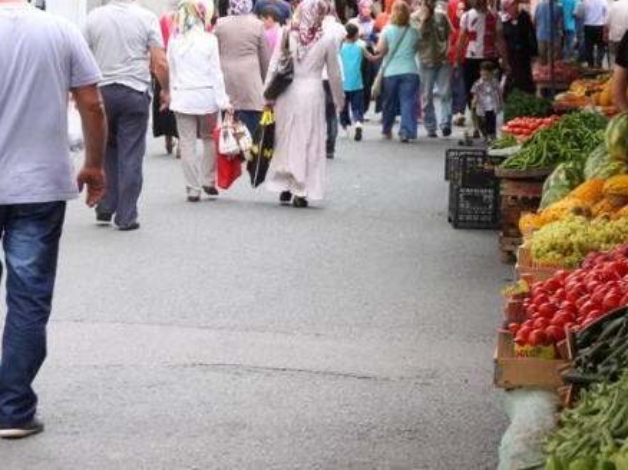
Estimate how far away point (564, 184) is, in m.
9.26
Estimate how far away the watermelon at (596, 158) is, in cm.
875.0
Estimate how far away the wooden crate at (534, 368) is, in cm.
479.3
